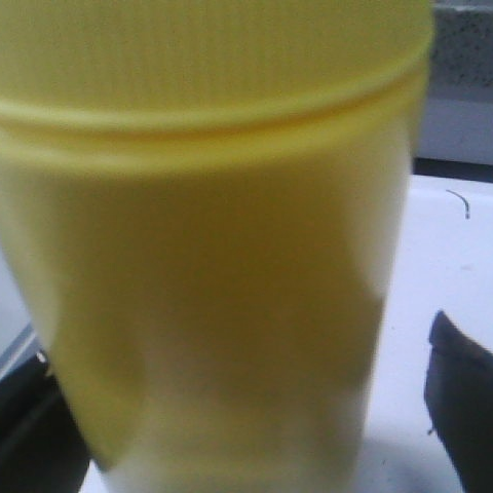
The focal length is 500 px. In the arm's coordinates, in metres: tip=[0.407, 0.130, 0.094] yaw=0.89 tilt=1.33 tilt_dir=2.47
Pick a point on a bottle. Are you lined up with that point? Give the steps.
Bottle: at (188, 166)
Spot straight below the gripper: (258, 373)
Error right in the picture ≈ -0.008 m
Error up in the picture ≈ -0.011 m (measured parallel to the ground, though from here the point appears above the landing spot)
Picture right, in the arm's axes = (cos(yaw), sin(yaw)) = (cos(0.89), sin(0.89)) = (0.629, 0.777)
Picture up, in the arm's axes = (-sin(yaw), cos(yaw)) = (-0.777, 0.629)
Move = error right × picture right + error up × picture up = -0.008 × (0.629, 0.777) + (-0.011) × (-0.777, 0.629) = (0.004, -0.013) m
New position = tip + move = (0.407, 0.130) + (0.004, -0.013) = (0.411, 0.117) m
Length of the move = √(0.004² + (-0.013)²) = 0.014 m
Lined up (within 0.02 m)? 0.014 < 0.02, so yes
